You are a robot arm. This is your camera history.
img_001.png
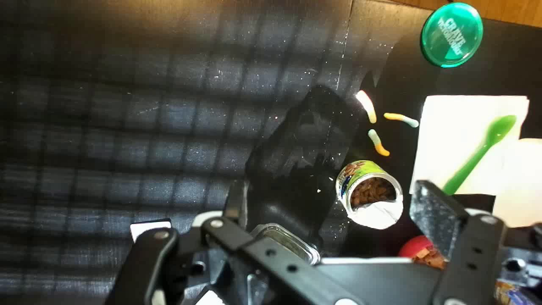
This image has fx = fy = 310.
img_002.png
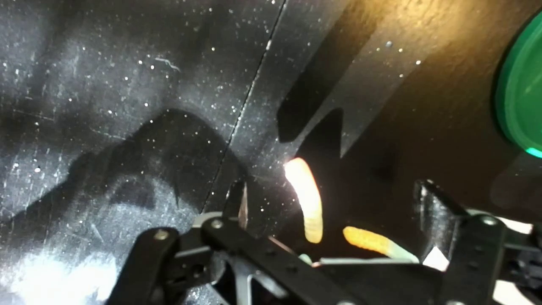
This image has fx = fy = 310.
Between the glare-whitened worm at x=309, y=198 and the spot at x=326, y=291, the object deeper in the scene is the glare-whitened worm at x=309, y=198.
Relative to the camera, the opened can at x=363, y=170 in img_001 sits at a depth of 18 inches.
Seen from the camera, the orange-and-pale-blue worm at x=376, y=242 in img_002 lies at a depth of 7 inches.
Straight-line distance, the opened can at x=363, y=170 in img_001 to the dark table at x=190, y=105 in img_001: 11 inches.
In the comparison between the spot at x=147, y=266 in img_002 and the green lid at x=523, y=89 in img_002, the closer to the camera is the spot at x=147, y=266 in img_002.
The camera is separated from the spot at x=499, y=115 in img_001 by 19 inches.
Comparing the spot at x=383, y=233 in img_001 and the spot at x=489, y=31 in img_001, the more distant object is the spot at x=383, y=233 in img_001.
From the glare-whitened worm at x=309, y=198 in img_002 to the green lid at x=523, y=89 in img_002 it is 5 inches.
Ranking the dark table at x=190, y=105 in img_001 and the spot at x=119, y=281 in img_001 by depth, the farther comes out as the dark table at x=190, y=105 in img_001.
